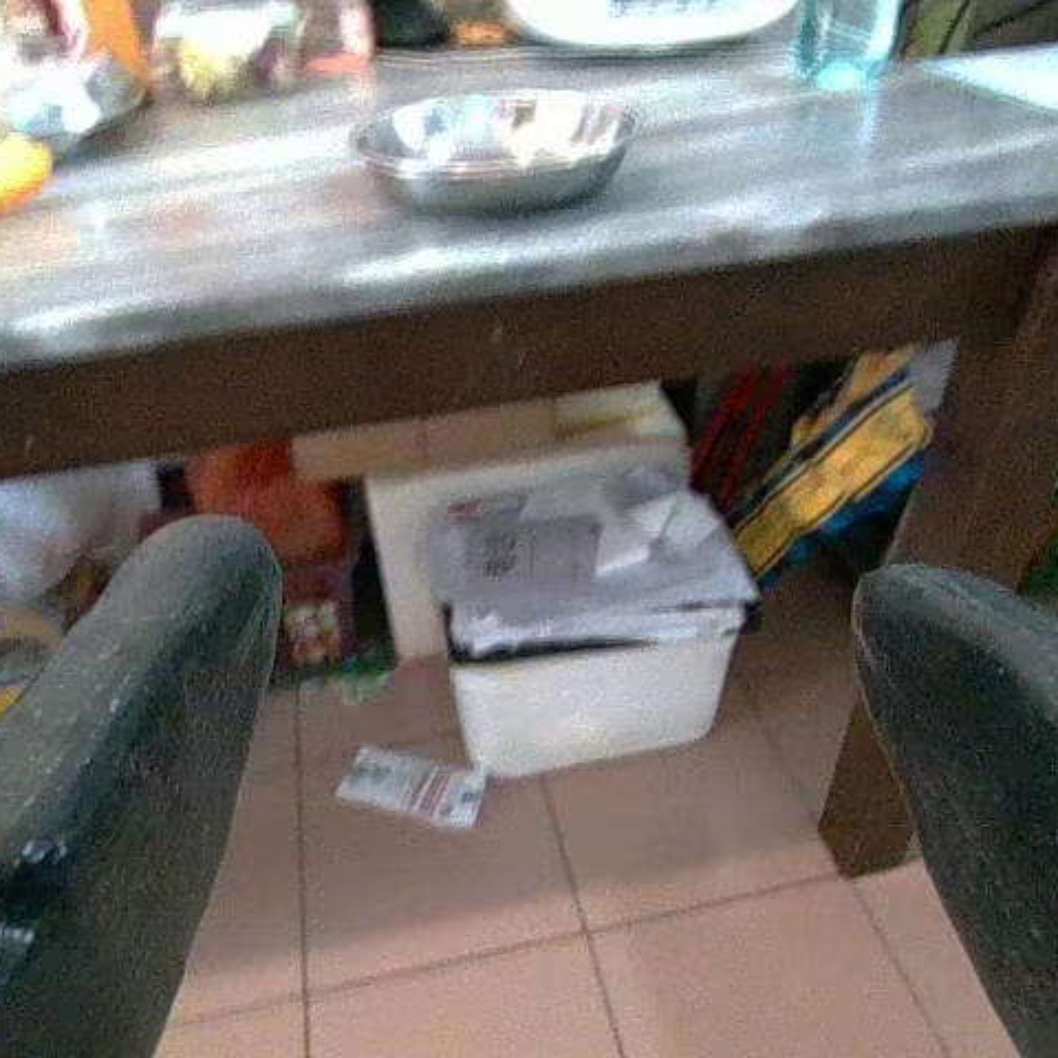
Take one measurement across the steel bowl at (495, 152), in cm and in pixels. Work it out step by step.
Real size ≈ 13.2 cm
Endpoints: (363, 162), (627, 144)
Apparent size = √((627 - 363)² + (162 - 144)²) = 265 px
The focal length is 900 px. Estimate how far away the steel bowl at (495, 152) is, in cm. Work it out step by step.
Distance = focal length · real size / apparent size = 900 · 13.2 / 265 = 44.8 cm
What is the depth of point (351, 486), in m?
1.077
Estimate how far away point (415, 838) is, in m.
0.991
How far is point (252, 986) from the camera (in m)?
0.873
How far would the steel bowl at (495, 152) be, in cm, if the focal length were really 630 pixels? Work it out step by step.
Distance = focal length · real size / apparent size = 630 · 13.2 / 265 = 31.4 cm
